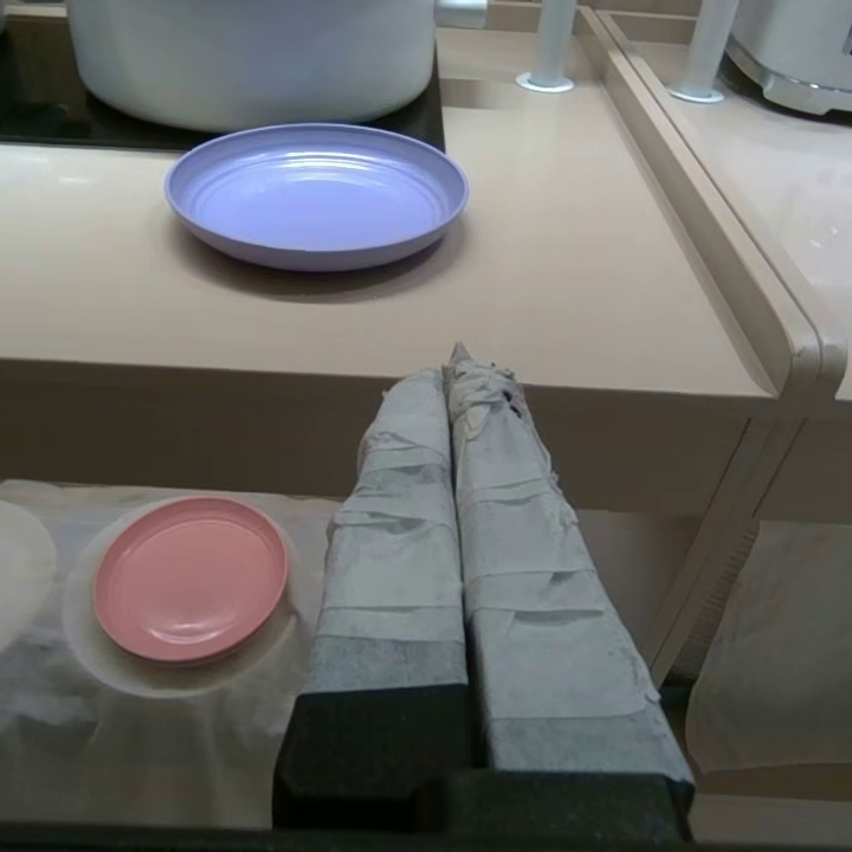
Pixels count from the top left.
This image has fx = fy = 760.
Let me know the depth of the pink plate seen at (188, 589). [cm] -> approx. 75.8 cm
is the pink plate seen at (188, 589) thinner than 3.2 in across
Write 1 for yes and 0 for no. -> 0
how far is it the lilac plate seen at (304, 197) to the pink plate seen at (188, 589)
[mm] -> approx. 422 mm
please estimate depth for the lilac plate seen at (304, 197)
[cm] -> approx. 52.4 cm
